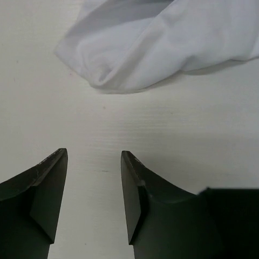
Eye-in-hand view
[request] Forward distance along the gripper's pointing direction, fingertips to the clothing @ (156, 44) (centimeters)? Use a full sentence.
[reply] To be level with the clothing @ (156, 44), the gripper must still advance 13.6 cm.
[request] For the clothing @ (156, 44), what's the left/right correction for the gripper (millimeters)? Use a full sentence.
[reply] The lateral offset of the clothing @ (156, 44) from the gripper fingertips is 64 mm right.
